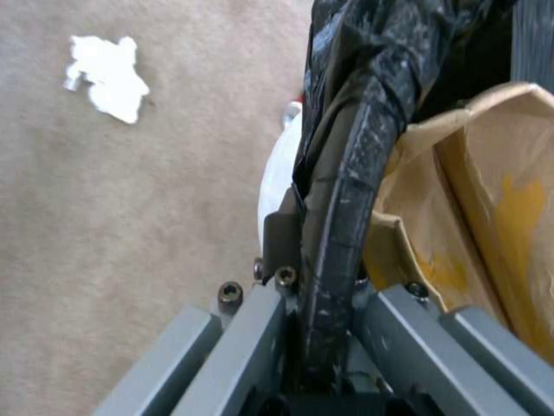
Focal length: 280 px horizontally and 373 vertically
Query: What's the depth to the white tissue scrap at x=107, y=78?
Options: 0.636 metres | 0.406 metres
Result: 0.406 metres
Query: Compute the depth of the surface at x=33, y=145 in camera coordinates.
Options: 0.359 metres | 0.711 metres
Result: 0.359 metres
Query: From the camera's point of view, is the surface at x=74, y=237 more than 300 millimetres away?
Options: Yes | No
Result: Yes
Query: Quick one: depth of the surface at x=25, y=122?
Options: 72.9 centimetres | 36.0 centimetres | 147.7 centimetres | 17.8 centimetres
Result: 36.0 centimetres
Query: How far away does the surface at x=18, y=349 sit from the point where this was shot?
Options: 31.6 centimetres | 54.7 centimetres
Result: 31.6 centimetres
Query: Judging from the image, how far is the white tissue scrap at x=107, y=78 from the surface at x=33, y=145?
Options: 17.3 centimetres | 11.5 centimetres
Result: 11.5 centimetres
